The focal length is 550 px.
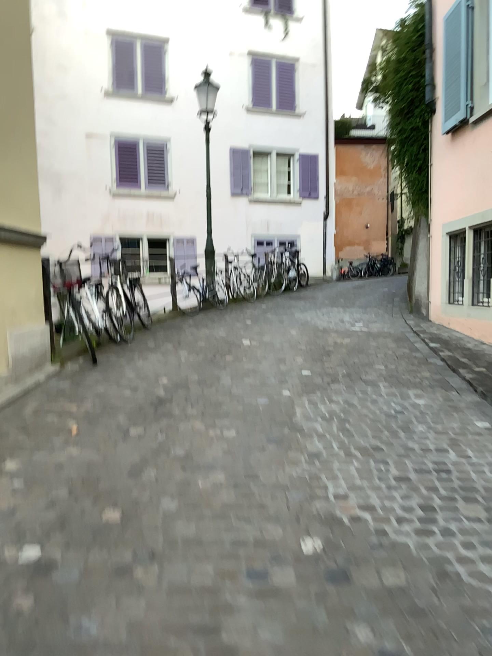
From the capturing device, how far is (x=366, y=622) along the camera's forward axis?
6.02 ft

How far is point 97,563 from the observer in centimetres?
212

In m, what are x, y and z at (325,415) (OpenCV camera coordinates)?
(0.56, 0.65, 3.79)

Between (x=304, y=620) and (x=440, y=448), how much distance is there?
171cm

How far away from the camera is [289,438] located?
338 centimetres

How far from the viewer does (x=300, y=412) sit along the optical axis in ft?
12.6

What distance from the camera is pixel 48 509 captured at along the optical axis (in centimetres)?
251

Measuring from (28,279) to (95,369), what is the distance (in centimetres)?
95

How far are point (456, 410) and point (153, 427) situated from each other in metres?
2.17

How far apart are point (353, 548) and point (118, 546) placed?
3.18ft

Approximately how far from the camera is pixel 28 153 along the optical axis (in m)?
4.54

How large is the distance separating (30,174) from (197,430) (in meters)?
2.67

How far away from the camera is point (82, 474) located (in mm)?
2855

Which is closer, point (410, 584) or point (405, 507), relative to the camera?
point (410, 584)

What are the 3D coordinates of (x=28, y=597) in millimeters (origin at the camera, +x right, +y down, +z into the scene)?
(-769, 980, 1937)

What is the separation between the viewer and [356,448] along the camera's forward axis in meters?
3.23

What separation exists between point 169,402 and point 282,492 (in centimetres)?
150

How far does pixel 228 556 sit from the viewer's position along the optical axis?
220 cm

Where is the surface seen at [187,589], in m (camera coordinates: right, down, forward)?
(-0.21, 0.98, 1.99)
